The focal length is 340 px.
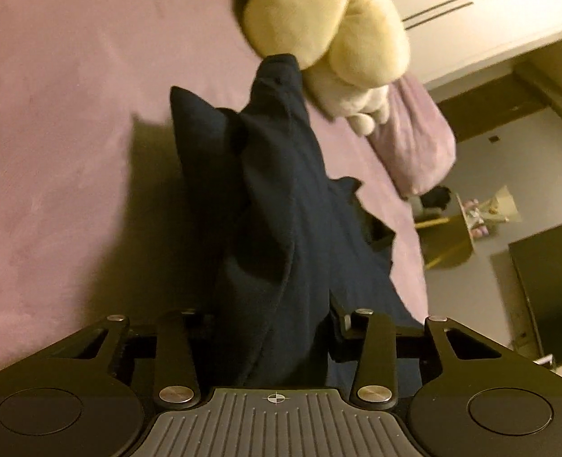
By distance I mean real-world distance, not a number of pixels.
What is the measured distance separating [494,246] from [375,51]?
2.198 meters

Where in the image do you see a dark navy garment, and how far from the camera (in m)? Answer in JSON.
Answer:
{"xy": [274, 197], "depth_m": 0.132}

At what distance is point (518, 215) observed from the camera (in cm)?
195.7

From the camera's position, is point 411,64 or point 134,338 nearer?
point 134,338

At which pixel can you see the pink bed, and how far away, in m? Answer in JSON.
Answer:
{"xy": [27, 121], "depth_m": 0.132}

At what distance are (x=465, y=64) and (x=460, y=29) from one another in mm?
258

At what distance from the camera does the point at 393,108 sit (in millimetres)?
829

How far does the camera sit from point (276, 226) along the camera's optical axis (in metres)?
0.125

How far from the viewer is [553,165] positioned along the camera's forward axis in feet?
6.878

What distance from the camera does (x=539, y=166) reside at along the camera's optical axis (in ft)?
7.181

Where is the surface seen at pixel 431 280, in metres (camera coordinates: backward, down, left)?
(-2.299, 0.386, -1.112)

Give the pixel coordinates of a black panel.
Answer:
[561, 291]

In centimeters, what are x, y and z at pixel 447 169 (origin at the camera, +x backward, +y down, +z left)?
(-99.0, -18.9, -54.3)

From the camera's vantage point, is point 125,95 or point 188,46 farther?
point 188,46

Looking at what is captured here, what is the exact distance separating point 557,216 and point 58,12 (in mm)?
2764

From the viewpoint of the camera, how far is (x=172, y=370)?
0.071 metres

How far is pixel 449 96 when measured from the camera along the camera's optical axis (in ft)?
11.367

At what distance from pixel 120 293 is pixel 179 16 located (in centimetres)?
29.6

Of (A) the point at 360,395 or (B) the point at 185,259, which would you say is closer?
(A) the point at 360,395

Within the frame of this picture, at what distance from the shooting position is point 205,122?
16.2 cm
